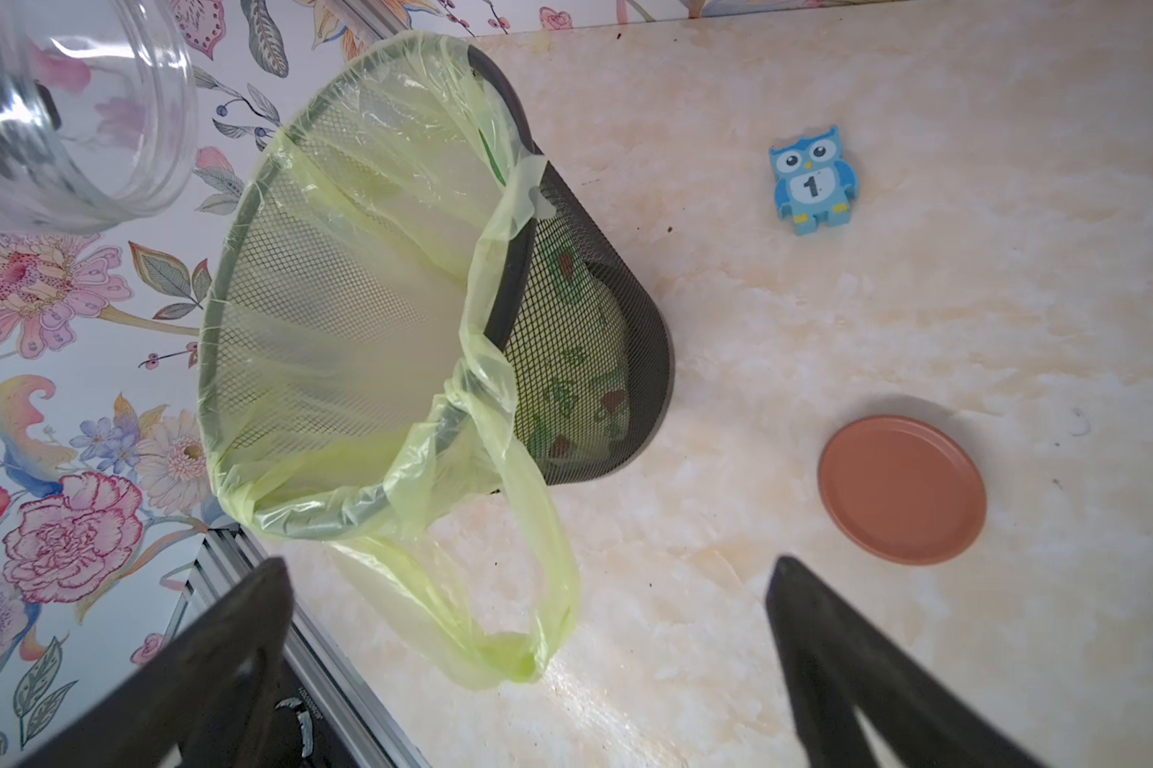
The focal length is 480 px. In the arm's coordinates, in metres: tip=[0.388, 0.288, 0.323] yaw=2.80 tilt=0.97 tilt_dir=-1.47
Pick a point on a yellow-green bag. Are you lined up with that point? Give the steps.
Yellow-green bag: pixel (392, 151)
Going straight down, the gripper lands at: (759, 547)
Error right in the image ≈ -0.146 m
Error up in the image ≈ 0.213 m
Image right, in the arm's axes = (cos(yaw), sin(yaw)) = (cos(2.80), sin(2.80)) = (-0.942, 0.335)
Image up, in the arm's axes = (-sin(yaw), cos(yaw)) = (-0.335, -0.942)
Move = error right × image right + error up × image up = -0.146 × (-0.942, 0.335) + 0.213 × (-0.335, -0.942) = (0.066, -0.250) m
Target = tip + move = (0.388, 0.288) + (0.066, -0.250) = (0.454, 0.038) m
Distance to move = √(0.066² + (-0.250)²) = 0.259 m
Lined up (within 0.02 m)? 0.259 ≥ 0.02, so no
